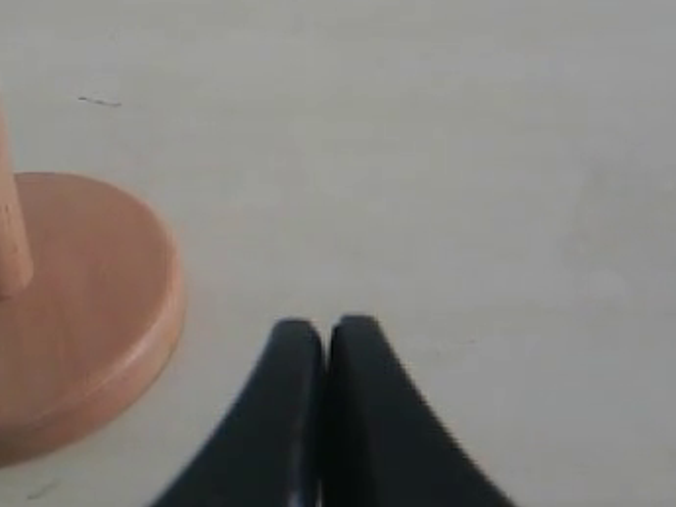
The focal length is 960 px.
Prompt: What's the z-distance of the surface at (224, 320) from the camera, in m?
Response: about 0.362 m

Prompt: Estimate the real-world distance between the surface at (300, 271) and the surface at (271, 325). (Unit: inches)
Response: about 1.2 in

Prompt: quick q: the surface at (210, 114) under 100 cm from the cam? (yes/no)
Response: yes

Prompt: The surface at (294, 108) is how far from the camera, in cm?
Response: about 46.4 cm

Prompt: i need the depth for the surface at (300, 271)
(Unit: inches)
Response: about 15.0 in

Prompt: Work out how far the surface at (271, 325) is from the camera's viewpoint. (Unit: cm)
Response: about 36.1 cm

